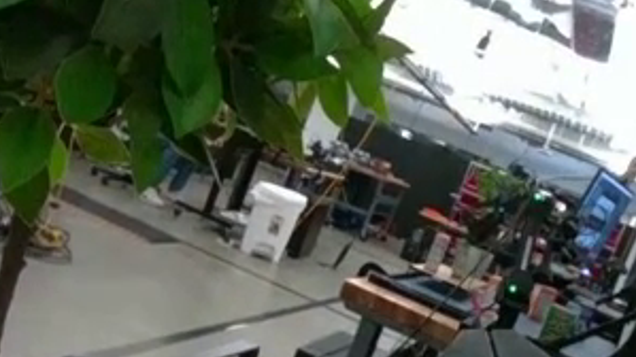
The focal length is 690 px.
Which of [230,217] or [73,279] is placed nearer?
[73,279]

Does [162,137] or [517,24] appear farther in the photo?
[517,24]

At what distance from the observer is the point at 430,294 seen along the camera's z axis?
193.6 centimetres

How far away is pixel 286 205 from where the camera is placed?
5.86 meters

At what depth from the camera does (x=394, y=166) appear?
17.782 ft

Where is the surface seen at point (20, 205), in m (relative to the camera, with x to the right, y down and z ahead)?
(-0.109, 0.011, 0.276)

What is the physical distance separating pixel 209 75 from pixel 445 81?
4.98 m

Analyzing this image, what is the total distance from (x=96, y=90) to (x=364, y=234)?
214.06 inches

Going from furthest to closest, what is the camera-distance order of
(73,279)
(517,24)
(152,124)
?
(517,24)
(73,279)
(152,124)

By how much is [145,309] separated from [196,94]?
3.67 metres

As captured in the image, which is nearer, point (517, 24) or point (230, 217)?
point (517, 24)

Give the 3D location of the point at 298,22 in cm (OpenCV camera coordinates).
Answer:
(-0.6, -6.3, 29.0)

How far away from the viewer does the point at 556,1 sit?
15.432 feet

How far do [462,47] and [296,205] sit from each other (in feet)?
6.18

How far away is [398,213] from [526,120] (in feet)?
4.10

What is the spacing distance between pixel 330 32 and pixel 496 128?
4.87 metres

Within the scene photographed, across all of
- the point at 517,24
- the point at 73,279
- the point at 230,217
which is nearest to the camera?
the point at 73,279

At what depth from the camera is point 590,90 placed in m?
4.67

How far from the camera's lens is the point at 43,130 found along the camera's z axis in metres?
0.27

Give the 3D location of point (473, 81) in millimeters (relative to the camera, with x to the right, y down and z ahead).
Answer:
(1139, -708, 5012)

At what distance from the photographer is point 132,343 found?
3235mm

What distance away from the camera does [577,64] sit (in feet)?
15.43

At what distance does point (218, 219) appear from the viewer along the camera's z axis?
20.552 feet
